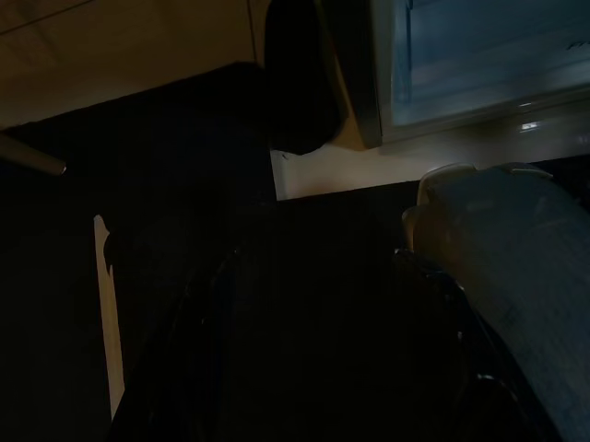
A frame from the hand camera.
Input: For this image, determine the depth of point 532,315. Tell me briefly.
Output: About 92 mm.
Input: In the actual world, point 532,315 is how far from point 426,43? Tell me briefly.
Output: I get 251 mm.
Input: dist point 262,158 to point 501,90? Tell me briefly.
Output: Somewhere around 298 mm.
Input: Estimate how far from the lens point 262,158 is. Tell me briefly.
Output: 523 mm.
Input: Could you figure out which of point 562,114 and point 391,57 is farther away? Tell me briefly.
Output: It would be point 562,114.
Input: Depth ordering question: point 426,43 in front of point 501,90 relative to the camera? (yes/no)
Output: Yes.
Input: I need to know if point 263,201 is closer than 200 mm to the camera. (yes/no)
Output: No.
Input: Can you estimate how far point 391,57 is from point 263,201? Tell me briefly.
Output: Approximately 300 mm.
